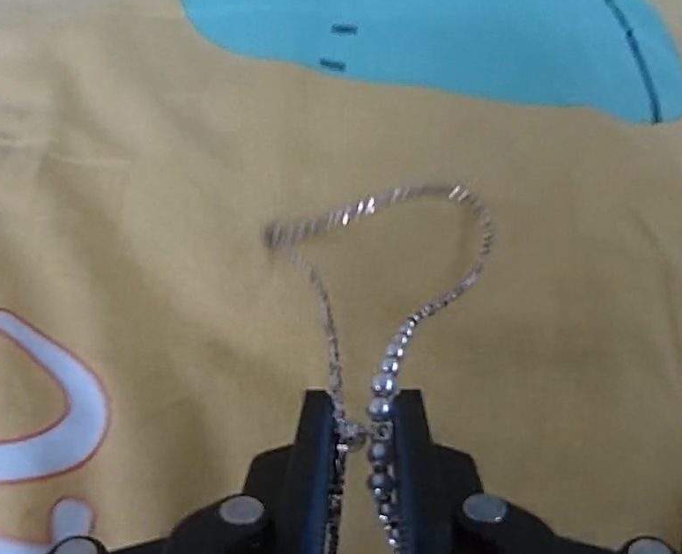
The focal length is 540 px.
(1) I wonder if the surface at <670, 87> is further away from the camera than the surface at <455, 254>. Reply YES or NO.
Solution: YES
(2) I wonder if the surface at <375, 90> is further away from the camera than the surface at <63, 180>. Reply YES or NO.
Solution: YES
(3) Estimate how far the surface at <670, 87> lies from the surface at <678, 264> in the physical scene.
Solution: It's about 13.3 centimeters.
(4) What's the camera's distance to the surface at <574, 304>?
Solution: It's about 18.0 centimeters away.
